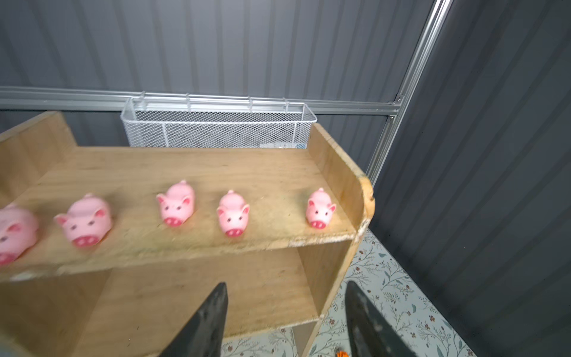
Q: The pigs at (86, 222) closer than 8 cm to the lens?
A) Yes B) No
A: B) No
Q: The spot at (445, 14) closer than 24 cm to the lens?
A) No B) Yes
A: A) No
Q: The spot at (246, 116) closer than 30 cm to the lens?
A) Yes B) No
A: B) No
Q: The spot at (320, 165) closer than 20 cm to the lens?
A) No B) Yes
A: A) No
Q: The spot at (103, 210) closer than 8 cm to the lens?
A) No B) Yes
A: A) No
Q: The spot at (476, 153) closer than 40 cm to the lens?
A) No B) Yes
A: A) No
